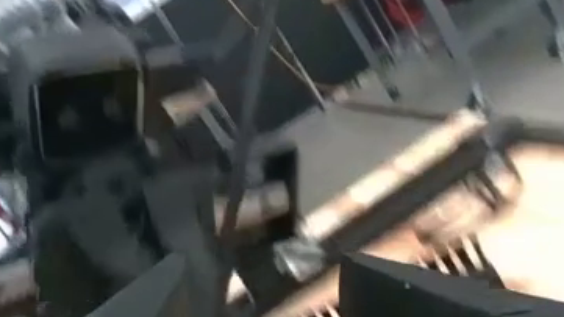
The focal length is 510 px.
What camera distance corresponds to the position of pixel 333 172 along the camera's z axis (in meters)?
3.435

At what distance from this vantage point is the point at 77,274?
16.5 cm

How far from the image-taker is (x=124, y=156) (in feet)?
0.682

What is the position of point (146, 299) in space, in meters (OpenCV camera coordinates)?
(-0.021, 0.022, 0.075)

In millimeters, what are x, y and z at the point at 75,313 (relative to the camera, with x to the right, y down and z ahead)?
(-73, 55, 168)

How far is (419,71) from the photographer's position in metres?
4.330

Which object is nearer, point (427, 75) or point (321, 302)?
point (321, 302)

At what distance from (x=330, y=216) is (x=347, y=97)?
4.120 metres

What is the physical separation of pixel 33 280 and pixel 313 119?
4733 millimetres

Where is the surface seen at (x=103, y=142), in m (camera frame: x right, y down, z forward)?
(-0.074, -0.007, 0.204)

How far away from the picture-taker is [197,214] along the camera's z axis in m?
0.186

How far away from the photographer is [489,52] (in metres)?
3.771

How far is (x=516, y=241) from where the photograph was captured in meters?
0.518

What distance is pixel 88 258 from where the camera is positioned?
6.44 inches

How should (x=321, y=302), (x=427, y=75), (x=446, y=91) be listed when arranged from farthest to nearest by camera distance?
(x=427, y=75), (x=446, y=91), (x=321, y=302)

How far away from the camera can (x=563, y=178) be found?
0.568m

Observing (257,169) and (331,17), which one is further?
(331,17)

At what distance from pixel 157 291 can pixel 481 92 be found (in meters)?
3.251

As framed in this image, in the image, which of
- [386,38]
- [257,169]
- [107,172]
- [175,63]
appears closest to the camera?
[107,172]

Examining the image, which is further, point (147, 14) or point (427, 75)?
point (147, 14)

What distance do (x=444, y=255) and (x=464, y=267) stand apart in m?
0.021

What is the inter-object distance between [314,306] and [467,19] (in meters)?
3.136

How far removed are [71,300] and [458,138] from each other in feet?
2.157
